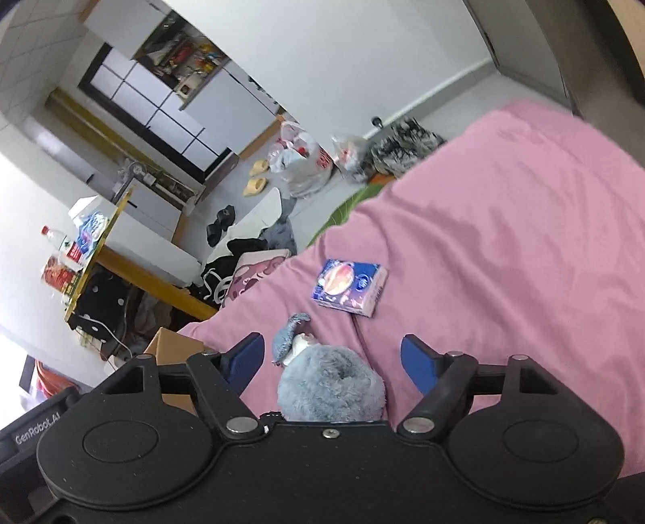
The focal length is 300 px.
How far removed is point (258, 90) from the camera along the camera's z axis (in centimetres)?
188.9

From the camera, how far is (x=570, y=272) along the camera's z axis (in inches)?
6.37

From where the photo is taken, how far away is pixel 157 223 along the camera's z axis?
2328mm

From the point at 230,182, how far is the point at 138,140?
1217 mm

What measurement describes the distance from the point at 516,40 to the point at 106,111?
3.19 m

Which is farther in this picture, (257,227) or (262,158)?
(262,158)

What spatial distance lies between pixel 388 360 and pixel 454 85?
3.958 feet

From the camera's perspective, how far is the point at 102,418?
47mm

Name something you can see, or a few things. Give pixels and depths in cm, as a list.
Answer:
- fluffy toy (331, 387): 19.1 cm
- box (173, 351): 35.3 cm
- tissue pack (349, 286): 28.1 cm

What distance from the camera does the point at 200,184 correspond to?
108.41 inches

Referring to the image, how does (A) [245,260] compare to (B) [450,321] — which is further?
(A) [245,260]

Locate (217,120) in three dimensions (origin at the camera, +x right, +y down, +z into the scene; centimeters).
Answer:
(-87.2, -112.9, 200.1)

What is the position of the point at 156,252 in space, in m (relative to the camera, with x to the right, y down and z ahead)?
(-1.008, -0.088, 1.529)

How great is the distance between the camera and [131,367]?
0.245 feet

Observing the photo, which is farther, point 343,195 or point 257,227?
point 257,227

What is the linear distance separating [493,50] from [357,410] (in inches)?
53.18

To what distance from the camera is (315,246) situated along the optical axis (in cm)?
37.3

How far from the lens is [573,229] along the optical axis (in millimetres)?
169
